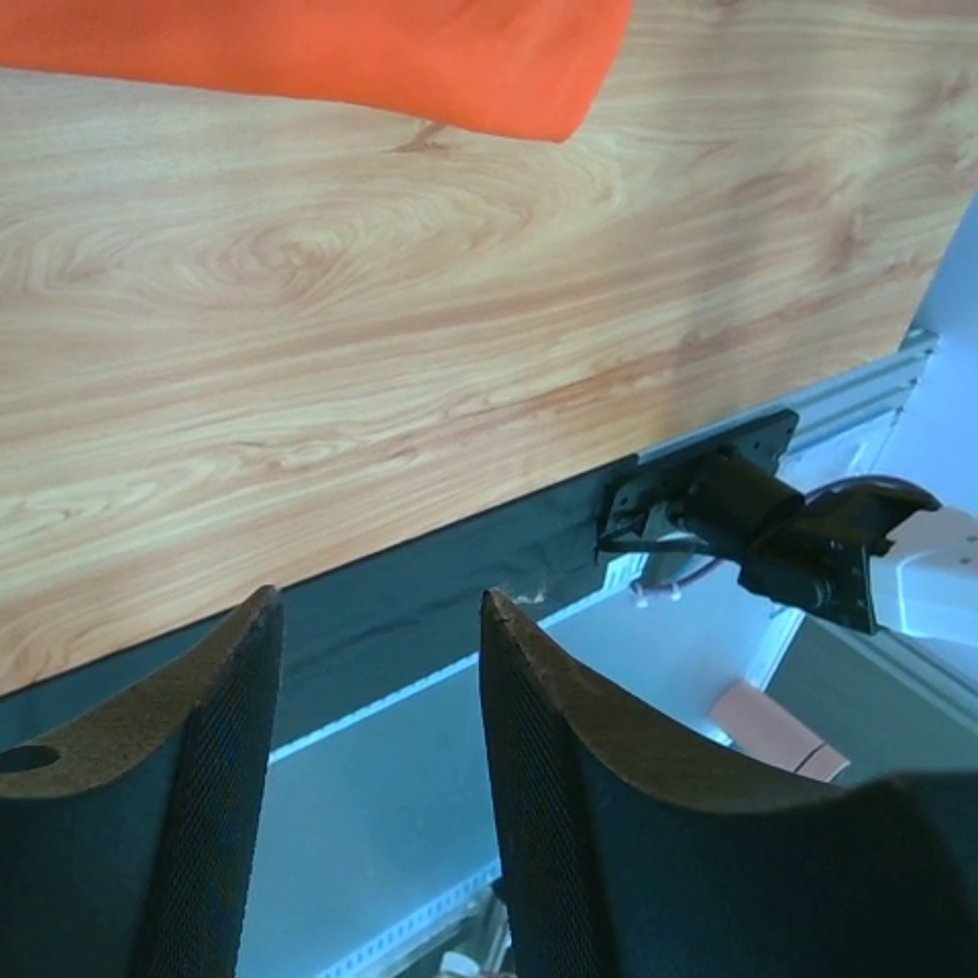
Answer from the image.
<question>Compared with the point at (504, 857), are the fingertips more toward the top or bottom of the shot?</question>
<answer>top</answer>
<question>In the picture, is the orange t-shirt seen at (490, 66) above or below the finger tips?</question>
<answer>above</answer>
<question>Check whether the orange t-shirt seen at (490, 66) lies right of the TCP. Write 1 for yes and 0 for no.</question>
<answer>1</answer>
